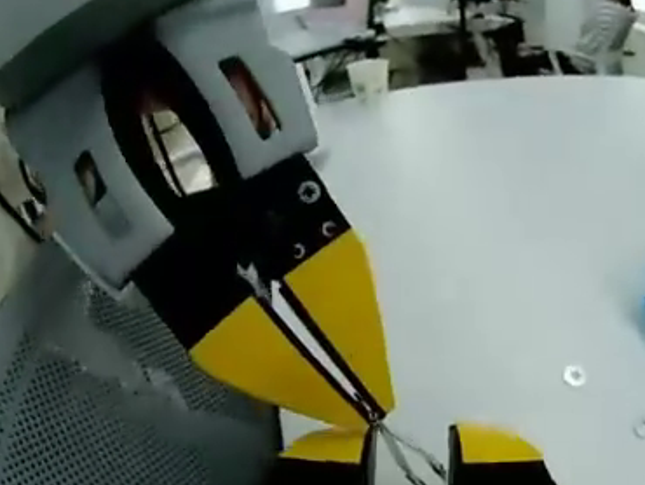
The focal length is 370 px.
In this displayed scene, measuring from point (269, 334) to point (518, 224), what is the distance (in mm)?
295

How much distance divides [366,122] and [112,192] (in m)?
0.536

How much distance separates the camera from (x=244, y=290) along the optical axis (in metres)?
0.085

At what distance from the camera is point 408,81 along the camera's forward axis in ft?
8.425

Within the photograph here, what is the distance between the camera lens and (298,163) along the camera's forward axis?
0.089 meters

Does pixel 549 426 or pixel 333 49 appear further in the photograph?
pixel 333 49

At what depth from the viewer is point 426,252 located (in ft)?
1.001

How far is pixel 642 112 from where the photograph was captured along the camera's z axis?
1.493 ft

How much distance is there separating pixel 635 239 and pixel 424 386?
24.3cm

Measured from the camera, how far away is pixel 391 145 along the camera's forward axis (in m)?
0.480

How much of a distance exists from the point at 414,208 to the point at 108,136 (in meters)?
0.317

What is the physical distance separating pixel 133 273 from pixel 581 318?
0.267 metres

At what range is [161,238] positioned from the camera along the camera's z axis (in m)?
0.081

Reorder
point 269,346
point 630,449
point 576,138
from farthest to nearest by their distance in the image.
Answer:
point 576,138, point 630,449, point 269,346

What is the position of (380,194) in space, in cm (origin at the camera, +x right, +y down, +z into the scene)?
(6.2, -5.2, 39.1)

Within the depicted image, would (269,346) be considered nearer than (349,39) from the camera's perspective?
Yes

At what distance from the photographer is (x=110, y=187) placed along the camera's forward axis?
75 mm

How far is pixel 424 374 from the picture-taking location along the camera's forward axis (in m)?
0.219

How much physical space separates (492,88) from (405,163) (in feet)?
1.164

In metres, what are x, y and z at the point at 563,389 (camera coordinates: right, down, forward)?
(0.144, 0.093, 0.178)

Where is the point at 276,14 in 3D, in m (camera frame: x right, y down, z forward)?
(-0.718, -2.745, 3.897)

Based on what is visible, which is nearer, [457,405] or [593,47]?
[457,405]

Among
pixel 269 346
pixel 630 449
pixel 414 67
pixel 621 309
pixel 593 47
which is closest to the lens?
pixel 269 346
